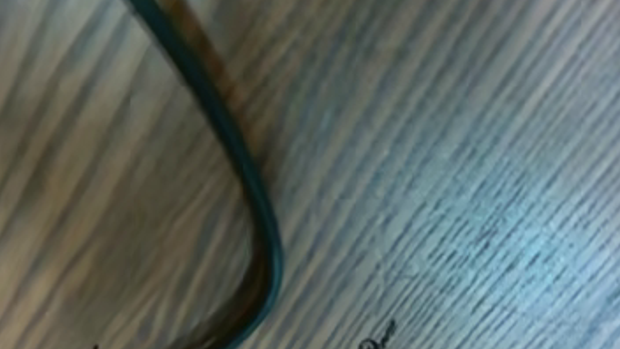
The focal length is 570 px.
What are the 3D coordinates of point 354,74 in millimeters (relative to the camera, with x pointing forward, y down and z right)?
(118, -20, 9)

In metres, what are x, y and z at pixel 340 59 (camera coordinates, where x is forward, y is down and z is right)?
(0.116, -0.023, 0.006)

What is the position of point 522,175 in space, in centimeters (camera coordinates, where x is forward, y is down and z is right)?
(12.9, 0.0, 4.5)

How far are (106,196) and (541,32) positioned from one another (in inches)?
3.78

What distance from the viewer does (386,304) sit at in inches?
5.46

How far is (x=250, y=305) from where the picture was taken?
0.446 feet

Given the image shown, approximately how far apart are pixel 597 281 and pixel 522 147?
0.132ft

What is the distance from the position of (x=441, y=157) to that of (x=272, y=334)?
5.8cm

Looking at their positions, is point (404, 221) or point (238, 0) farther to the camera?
point (404, 221)

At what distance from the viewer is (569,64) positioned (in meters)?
0.121

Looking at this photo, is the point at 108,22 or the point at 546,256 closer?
the point at 108,22

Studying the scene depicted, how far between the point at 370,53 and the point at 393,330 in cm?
6.7

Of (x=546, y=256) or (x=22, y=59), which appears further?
(x=546, y=256)

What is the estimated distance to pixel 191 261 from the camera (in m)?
0.130

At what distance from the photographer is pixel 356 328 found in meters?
0.141

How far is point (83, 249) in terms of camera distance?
12.7 cm

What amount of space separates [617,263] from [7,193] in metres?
0.139

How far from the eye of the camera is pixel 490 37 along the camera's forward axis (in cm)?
11.8

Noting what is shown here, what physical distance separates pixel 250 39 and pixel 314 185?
0.113 ft

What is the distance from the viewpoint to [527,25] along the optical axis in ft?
0.386

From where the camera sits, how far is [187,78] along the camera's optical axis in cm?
11.4
